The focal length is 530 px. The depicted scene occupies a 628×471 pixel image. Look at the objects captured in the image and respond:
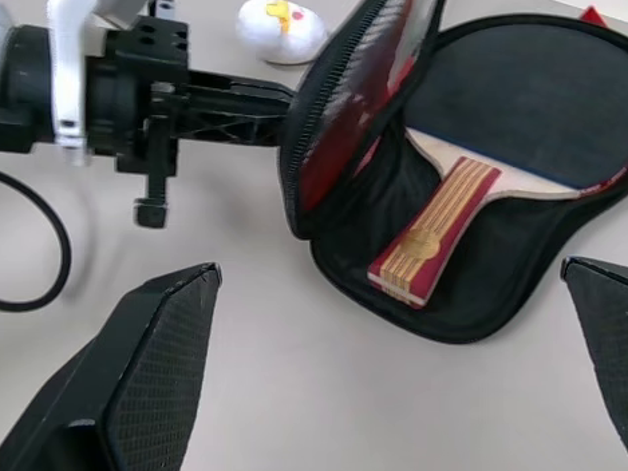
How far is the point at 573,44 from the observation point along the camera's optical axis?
358mm

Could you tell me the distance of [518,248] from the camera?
27.5cm

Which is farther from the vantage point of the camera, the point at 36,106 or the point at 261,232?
the point at 261,232

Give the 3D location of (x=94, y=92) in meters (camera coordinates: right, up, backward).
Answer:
(-0.090, 0.058, -0.218)

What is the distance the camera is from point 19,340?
0.929 feet

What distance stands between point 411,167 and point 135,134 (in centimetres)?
15.8

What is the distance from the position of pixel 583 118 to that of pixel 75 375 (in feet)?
1.096

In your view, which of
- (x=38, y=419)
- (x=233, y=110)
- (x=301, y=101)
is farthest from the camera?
(x=233, y=110)

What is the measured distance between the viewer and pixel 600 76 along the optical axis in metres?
0.338

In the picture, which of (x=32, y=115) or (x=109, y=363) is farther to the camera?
(x=32, y=115)

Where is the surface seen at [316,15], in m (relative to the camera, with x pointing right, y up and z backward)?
(0.002, 0.157, -0.374)

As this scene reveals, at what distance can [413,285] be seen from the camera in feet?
0.842

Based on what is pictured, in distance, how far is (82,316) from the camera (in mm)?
288

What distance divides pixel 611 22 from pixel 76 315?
41.5cm

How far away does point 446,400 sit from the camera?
0.242 m

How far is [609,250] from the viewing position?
26.9 cm

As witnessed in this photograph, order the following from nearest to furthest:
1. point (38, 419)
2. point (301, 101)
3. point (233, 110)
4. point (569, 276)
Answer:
point (38, 419), point (569, 276), point (301, 101), point (233, 110)

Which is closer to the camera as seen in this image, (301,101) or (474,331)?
(301,101)

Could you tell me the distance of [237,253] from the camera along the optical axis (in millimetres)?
298

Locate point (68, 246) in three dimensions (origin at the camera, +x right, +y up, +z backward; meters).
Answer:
(-0.140, -0.006, -0.306)

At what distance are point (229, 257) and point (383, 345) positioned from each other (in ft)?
0.324

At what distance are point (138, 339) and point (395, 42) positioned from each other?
0.165 metres
